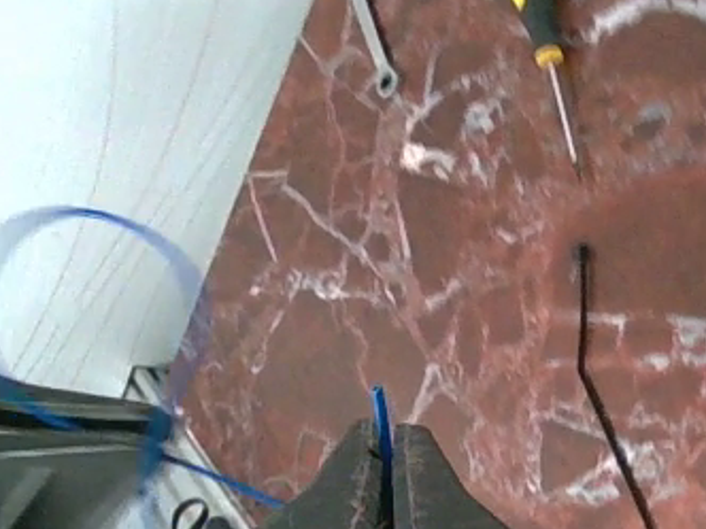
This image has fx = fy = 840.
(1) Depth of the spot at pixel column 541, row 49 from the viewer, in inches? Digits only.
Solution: 17.9
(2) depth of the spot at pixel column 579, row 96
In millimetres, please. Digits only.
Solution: 446
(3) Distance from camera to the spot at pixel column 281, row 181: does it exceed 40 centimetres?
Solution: yes
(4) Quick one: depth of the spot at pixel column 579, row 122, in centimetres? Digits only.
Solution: 44.3
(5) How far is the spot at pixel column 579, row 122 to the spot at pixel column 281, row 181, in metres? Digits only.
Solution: 0.278
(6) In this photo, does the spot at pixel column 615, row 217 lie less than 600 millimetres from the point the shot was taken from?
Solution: yes
